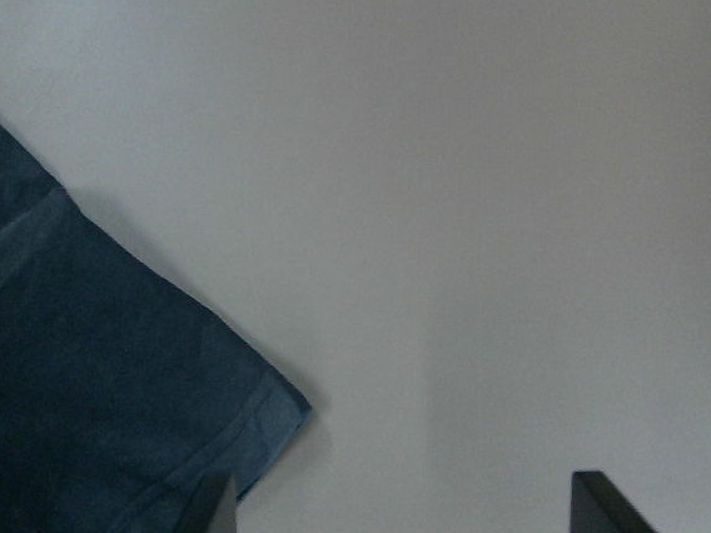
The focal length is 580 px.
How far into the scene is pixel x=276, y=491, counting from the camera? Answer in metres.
Approximately 0.256 m.

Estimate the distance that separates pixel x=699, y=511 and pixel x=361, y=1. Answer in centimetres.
Approximately 30.9 cm.

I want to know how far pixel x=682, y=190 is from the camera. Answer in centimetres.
Approximately 30.6 cm.

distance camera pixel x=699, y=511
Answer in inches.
Approximately 10.0 in.

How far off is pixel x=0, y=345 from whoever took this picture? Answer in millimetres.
Approximately 272 mm.

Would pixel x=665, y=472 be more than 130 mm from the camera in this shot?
Yes.

